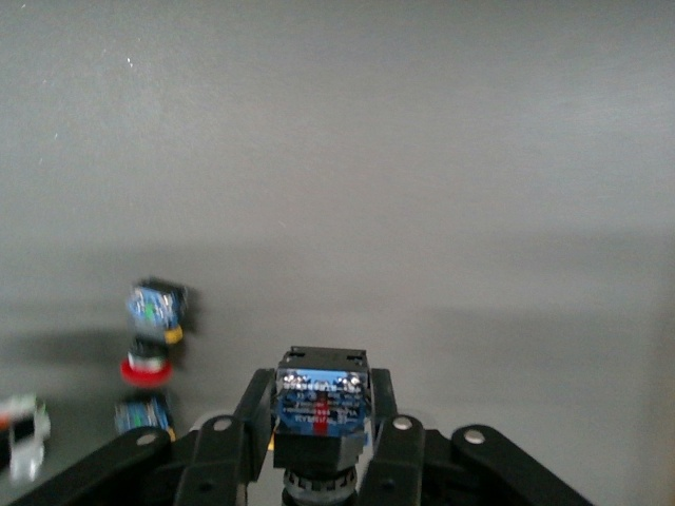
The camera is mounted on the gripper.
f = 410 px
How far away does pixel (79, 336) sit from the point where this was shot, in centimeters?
35.5cm
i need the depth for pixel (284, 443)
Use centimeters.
14.0cm
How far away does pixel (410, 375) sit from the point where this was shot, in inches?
13.4in
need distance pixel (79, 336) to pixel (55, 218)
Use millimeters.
104mm
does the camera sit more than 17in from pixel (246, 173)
no
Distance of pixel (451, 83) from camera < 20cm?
no
